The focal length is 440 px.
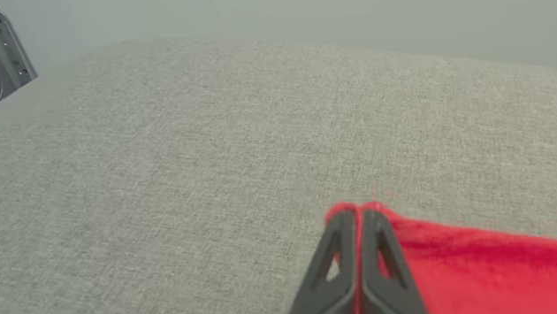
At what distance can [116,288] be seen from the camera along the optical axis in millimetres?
175

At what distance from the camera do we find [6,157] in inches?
10.34

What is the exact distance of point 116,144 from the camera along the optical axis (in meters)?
0.254

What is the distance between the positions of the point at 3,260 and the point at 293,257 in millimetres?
124

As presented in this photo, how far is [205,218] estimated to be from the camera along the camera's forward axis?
198mm

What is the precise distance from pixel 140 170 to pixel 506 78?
237mm

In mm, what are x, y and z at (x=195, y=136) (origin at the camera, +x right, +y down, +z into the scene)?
(-44, -11, 250)

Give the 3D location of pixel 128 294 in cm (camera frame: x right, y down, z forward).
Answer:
(-5.7, 5.3, 17.2)

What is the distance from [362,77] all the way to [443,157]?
100 millimetres

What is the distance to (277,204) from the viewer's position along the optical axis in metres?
0.198

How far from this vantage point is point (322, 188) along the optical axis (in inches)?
7.99

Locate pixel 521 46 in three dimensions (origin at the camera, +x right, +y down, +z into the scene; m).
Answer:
(0.333, -0.155, 0.562)

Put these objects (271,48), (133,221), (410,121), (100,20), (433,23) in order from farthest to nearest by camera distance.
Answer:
(100,20)
(433,23)
(271,48)
(410,121)
(133,221)

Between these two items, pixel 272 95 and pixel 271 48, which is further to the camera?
pixel 271 48

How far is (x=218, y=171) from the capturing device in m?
0.223

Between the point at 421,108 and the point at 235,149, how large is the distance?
0.364 feet

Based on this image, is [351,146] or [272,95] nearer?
[351,146]

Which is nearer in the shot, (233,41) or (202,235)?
(202,235)

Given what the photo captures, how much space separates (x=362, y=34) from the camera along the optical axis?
0.629 meters

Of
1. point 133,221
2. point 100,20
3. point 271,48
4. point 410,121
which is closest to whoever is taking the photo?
point 133,221

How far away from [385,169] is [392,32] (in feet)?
1.501

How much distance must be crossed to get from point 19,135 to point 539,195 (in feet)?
0.955

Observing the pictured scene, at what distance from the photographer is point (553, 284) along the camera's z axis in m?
0.142
